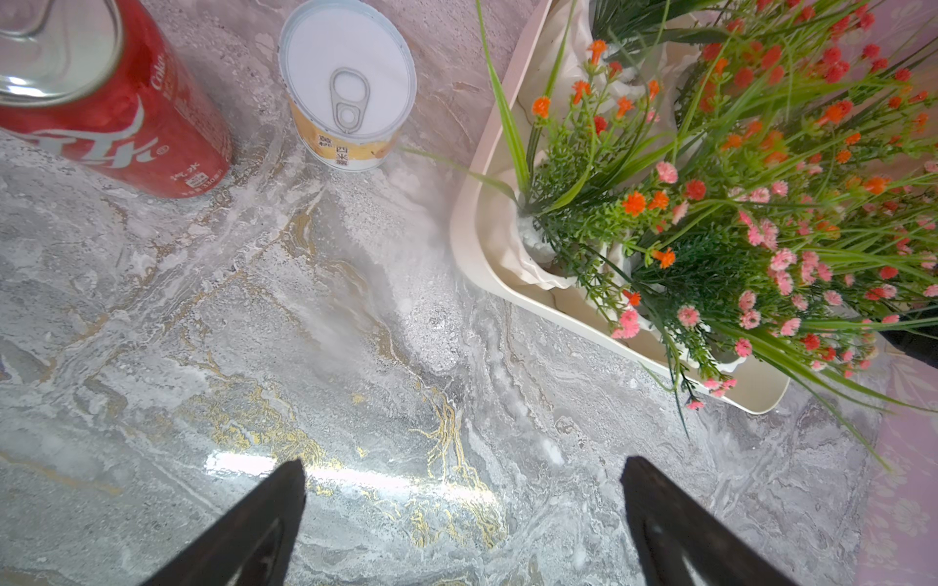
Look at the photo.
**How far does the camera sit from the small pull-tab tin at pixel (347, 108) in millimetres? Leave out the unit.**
189

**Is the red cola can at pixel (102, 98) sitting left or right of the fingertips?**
left

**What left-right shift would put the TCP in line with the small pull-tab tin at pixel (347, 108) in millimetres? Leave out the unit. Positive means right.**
-68

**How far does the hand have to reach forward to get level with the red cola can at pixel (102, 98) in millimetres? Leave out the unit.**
67

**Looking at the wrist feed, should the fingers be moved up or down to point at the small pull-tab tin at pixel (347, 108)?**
up

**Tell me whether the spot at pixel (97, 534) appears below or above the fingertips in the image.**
below

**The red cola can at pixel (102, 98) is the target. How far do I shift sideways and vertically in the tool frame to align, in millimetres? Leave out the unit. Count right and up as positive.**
-125, 91

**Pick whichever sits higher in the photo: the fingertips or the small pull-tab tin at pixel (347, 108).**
the small pull-tab tin at pixel (347, 108)

